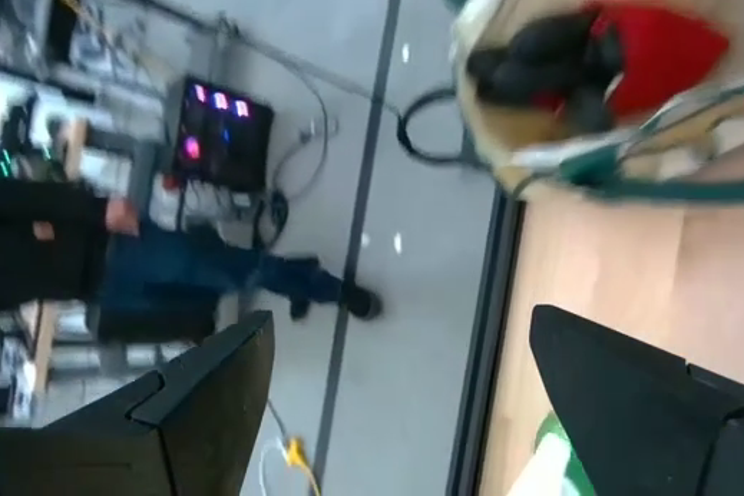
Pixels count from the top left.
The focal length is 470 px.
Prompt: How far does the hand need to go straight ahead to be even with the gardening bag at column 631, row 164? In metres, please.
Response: 0.127 m.

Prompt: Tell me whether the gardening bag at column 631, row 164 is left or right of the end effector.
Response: Right.

